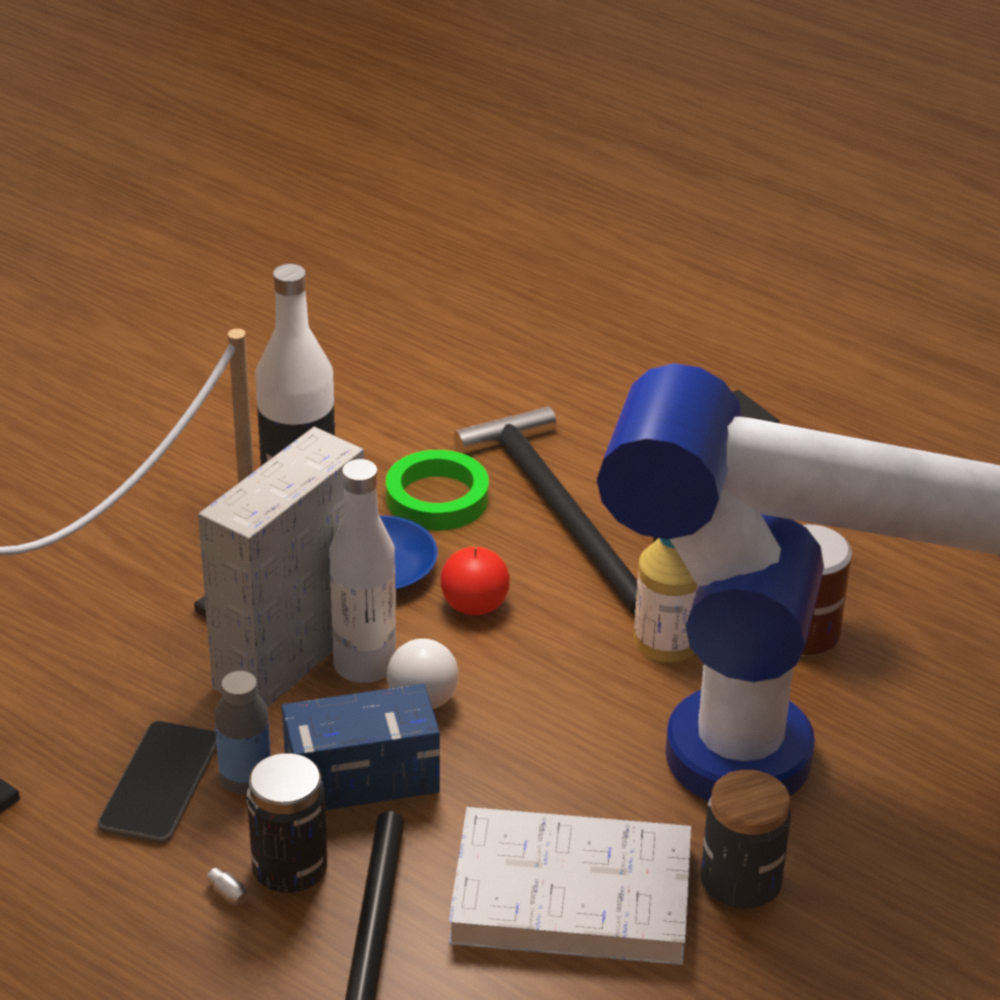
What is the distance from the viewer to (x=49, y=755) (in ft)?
7.00

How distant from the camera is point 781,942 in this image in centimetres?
196.9

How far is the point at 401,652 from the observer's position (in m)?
2.16

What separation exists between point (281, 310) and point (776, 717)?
0.61m

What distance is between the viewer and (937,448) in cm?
252.4

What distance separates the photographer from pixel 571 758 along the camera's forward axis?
214.0cm

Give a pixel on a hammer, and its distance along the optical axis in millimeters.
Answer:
[551, 490], 2417 millimeters

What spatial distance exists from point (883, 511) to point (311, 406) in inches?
23.44

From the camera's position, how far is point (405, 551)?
236.4 cm

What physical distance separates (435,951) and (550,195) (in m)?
1.24

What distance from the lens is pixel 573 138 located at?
3.05 metres

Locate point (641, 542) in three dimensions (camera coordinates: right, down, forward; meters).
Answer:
(0.145, 0.043, 2.389)

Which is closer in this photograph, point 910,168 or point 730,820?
point 730,820

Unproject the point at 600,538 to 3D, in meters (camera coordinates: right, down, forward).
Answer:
(0.101, 0.039, 2.353)

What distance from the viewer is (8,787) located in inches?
81.83

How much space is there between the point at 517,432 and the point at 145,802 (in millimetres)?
634

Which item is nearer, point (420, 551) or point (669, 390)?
point (669, 390)

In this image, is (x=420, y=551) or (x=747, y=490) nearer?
(x=747, y=490)

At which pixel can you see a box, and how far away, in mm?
[368,744], 2045 mm
